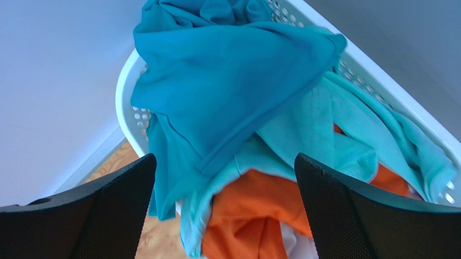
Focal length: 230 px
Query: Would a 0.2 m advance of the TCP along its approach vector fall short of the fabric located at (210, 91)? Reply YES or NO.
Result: NO
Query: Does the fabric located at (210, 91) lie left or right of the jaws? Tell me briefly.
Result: The fabric located at (210, 91) lies to the gripper's left.
